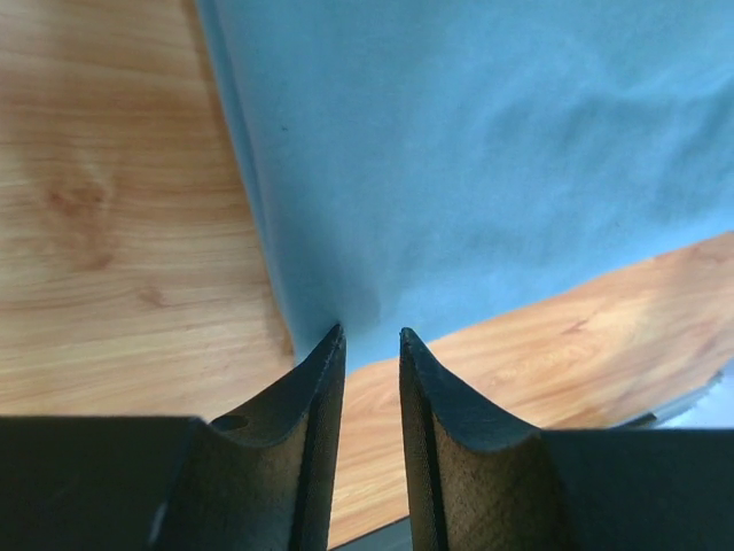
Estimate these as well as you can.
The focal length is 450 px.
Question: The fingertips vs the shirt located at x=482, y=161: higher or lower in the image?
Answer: In the image, the fingertips appear lower than the shirt located at x=482, y=161.

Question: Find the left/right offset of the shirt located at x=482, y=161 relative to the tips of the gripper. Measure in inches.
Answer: The left/right displacement of the shirt located at x=482, y=161 relative to the tool tip is 1.4 in right.

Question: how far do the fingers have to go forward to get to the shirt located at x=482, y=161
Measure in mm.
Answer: Counting only the direction the gripper points, the shirt located at x=482, y=161 is ahead of the jaw tips by 44 mm.

